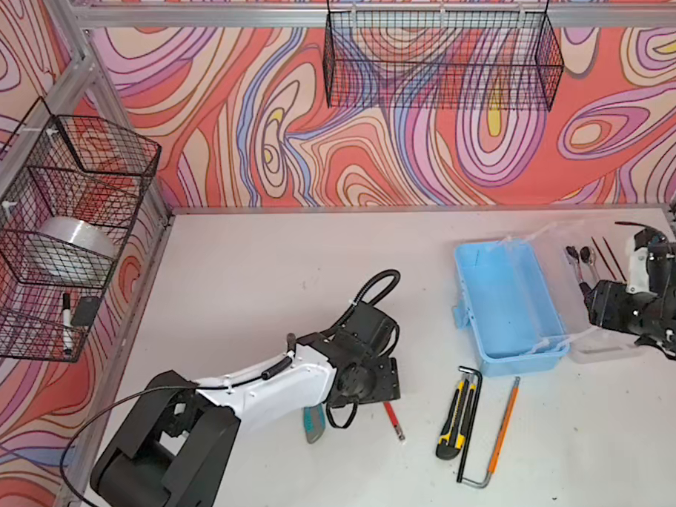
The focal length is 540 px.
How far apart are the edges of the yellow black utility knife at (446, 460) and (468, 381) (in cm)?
13.8
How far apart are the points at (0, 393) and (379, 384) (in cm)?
53.1
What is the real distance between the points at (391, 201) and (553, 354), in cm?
53.1
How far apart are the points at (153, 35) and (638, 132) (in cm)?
96.5
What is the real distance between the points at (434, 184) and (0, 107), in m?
0.799
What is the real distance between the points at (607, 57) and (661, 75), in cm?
11.7
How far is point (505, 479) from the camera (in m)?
0.875
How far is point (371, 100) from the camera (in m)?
1.078
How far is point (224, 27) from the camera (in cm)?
96.0
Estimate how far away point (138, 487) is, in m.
0.461
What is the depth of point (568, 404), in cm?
94.1
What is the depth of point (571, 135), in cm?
114.5
